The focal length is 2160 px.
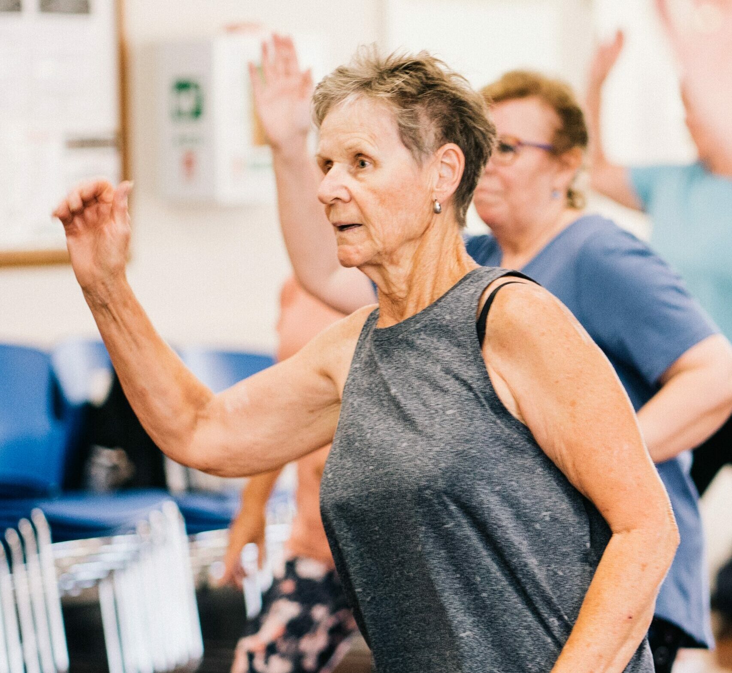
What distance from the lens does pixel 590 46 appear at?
455 inches

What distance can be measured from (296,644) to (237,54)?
5287 mm

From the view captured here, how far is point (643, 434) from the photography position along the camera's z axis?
343 centimetres

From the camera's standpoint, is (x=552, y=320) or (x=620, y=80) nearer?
(x=552, y=320)

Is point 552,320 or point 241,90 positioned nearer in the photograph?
point 552,320

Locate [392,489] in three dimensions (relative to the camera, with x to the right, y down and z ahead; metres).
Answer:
(0.03, 0.19, 2.61)

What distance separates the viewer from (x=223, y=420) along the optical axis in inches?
129

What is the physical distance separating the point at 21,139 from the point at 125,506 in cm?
220

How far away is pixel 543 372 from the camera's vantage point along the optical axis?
247cm

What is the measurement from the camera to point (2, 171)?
925 cm

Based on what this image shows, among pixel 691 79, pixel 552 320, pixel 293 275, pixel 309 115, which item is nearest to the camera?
pixel 552 320

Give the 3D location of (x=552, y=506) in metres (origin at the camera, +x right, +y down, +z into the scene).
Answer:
(0.22, 0.20, 2.57)

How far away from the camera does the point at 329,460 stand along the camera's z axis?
9.29ft

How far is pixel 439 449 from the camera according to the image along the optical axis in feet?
8.36

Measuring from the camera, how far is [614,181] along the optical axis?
7141 mm

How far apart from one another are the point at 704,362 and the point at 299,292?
6.10 feet

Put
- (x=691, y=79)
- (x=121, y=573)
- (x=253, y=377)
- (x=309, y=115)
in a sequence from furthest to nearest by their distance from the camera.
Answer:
1. (x=121, y=573)
2. (x=691, y=79)
3. (x=309, y=115)
4. (x=253, y=377)

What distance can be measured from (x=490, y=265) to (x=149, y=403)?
1020 millimetres

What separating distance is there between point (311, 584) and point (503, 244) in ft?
3.09

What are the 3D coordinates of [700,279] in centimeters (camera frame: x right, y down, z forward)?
(100, -17, 645)

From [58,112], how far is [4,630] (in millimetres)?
2369

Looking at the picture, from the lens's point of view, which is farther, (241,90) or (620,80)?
(620,80)

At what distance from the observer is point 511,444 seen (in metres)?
2.56
